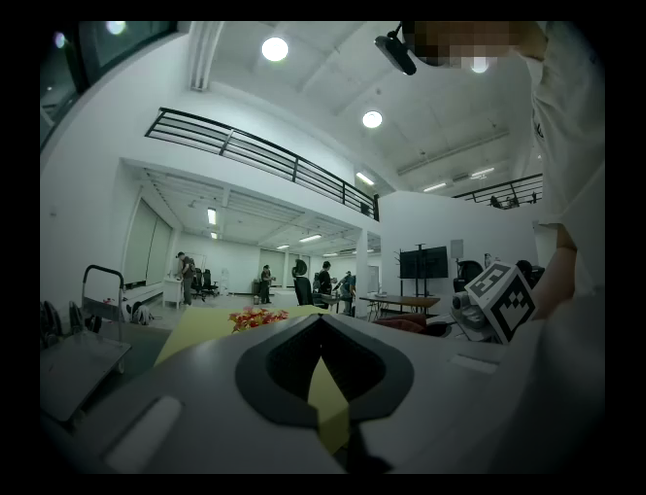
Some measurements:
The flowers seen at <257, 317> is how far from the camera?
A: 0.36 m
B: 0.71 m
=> A
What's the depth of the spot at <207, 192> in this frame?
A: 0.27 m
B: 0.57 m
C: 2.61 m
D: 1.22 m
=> C
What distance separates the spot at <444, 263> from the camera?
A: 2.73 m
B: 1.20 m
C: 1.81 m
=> A
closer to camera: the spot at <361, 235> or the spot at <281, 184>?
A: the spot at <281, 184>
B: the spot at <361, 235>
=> A
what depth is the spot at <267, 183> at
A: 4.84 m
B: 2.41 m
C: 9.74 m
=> B
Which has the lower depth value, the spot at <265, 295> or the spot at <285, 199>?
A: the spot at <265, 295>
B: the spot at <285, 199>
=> B
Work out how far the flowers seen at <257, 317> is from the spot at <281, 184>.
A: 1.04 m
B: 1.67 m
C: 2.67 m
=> C
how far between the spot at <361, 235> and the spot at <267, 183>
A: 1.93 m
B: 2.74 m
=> B
